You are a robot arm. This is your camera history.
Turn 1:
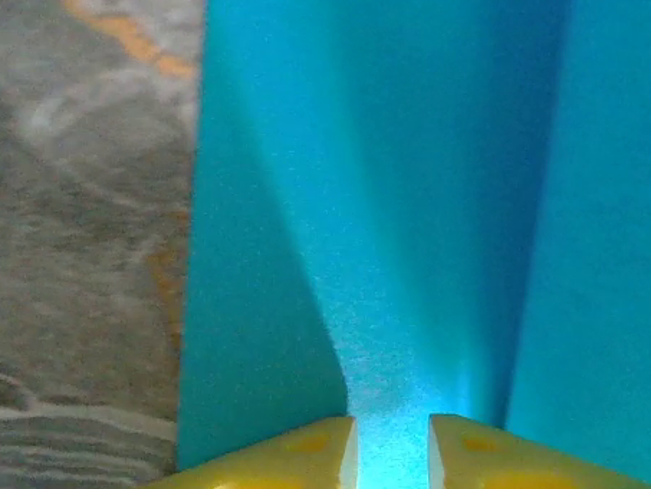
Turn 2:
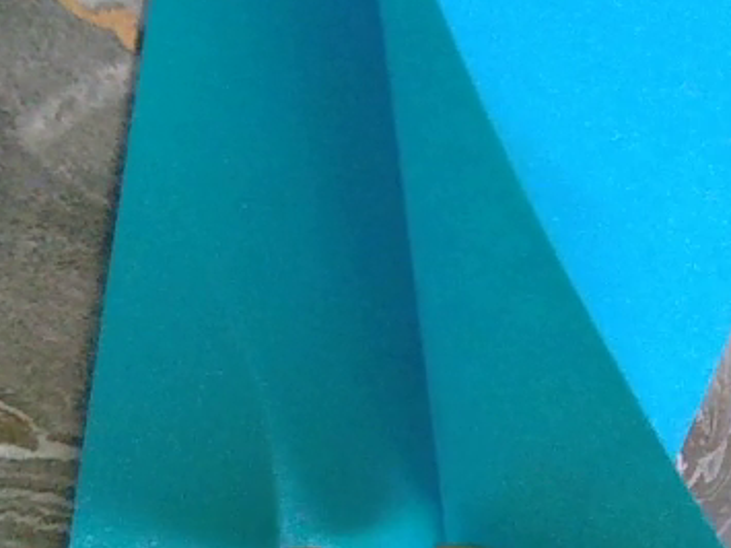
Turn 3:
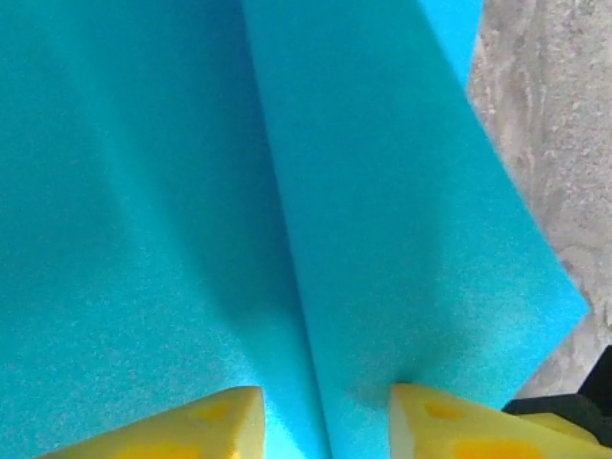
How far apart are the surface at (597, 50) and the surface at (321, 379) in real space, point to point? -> 0.139 m
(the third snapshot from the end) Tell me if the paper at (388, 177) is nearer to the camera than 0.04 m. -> No
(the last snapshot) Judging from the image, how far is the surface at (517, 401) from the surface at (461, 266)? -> 0.083 m
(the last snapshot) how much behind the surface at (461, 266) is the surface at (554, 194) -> 0.085 m
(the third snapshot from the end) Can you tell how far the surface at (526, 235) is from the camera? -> 0.078 m
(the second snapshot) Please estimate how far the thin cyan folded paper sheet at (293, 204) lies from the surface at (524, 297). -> 0.027 m
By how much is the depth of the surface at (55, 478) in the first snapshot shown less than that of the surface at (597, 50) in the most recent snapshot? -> 0.099 m
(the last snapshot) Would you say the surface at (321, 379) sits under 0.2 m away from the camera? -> Yes
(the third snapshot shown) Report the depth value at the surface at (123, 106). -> 0.071 m
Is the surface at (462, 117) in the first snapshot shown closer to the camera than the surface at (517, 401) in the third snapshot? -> Yes
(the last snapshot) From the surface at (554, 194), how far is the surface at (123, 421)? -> 0.149 m
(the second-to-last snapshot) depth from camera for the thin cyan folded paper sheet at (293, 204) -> 0.079 m
